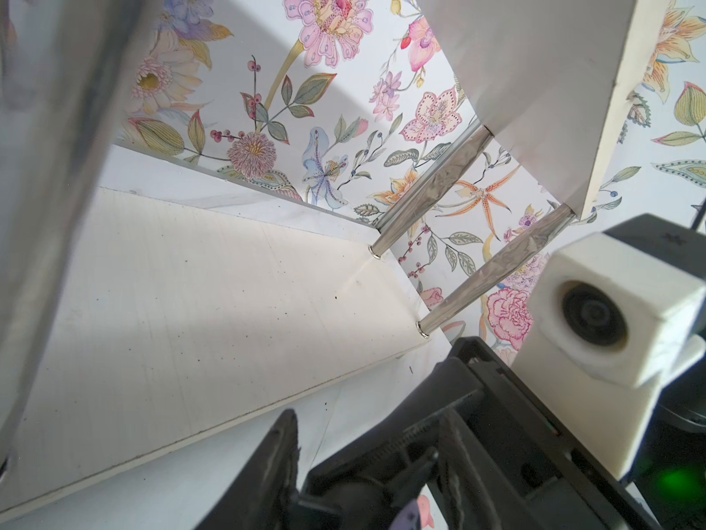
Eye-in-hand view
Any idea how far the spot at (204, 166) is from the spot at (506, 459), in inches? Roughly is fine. roughly 22 in
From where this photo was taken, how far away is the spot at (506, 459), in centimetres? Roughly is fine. Close to 12 cm.
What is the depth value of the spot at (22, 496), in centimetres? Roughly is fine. Somewhere near 14 cm.
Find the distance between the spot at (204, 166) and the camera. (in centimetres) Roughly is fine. The spot at (204, 166) sits about 52 cm away.
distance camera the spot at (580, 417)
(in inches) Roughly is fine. It's 4 in away.
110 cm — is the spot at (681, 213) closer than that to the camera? yes
